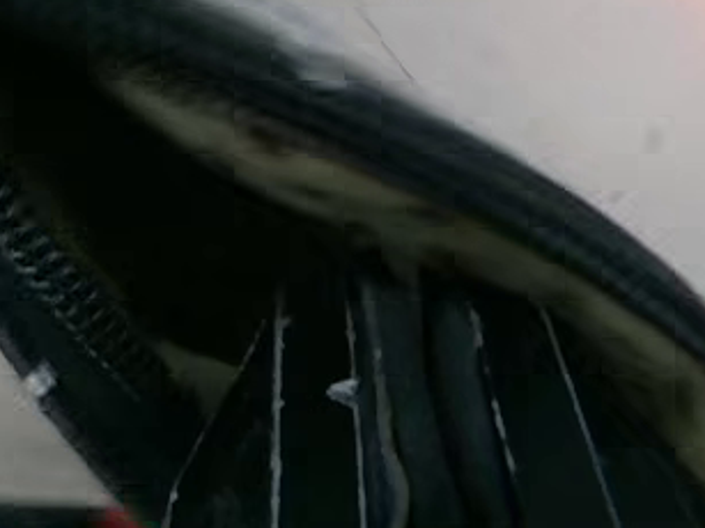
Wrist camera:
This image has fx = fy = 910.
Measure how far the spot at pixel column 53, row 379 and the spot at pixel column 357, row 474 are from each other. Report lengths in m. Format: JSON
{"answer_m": 0.038}
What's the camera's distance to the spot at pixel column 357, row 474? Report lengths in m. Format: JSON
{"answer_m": 0.062}
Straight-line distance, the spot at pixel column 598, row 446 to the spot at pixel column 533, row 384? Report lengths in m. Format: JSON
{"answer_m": 0.006}
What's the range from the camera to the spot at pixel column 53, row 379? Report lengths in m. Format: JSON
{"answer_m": 0.087}
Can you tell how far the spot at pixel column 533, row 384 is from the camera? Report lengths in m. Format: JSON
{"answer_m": 0.067}
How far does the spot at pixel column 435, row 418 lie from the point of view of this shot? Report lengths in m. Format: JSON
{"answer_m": 0.066}
